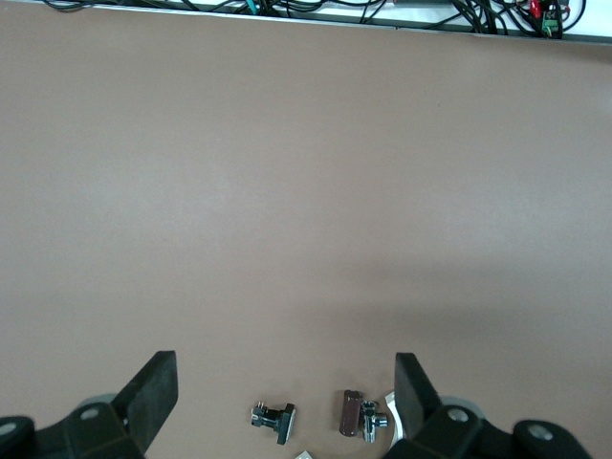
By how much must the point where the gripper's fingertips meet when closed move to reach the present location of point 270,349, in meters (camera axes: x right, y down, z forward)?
(-0.051, 0.121, 0.420)

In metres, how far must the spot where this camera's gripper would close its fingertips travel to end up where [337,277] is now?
0.427

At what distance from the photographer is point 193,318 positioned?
22.86 inches

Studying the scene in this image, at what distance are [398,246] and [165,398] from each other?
0.494 meters

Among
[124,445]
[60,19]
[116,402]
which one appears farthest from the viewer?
[60,19]

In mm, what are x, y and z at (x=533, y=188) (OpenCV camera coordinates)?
(364, -73, 597)

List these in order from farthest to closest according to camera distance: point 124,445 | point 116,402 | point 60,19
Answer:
point 60,19 → point 116,402 → point 124,445

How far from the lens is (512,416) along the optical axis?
1.956ft

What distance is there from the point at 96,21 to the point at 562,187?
0.791 metres

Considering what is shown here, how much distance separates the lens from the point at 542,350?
59.8 cm

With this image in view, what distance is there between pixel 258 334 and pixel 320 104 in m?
0.376

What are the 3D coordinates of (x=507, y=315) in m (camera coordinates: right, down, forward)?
(0.321, 0.132, 0.596)

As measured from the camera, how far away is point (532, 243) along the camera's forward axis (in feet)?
1.959

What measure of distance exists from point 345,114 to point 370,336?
355 millimetres

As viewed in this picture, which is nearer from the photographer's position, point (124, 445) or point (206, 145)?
point (124, 445)

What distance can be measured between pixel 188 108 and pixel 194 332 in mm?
352

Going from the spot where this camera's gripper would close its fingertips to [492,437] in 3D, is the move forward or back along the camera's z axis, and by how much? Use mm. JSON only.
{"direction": "back", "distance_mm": 62}

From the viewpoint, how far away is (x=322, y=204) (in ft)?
1.925

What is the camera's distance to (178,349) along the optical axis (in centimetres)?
58.0

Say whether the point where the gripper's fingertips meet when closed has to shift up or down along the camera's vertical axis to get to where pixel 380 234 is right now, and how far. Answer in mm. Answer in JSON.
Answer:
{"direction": "up", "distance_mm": 60}

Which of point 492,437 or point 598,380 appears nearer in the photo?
point 492,437

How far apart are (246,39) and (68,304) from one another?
0.501 m

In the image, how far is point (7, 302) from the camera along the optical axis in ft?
1.874

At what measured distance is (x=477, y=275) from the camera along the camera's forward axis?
23.40 inches

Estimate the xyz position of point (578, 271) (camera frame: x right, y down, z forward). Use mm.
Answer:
(439, 61, 599)

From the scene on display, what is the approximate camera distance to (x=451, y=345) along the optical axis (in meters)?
0.593

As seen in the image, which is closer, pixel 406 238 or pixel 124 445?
pixel 124 445
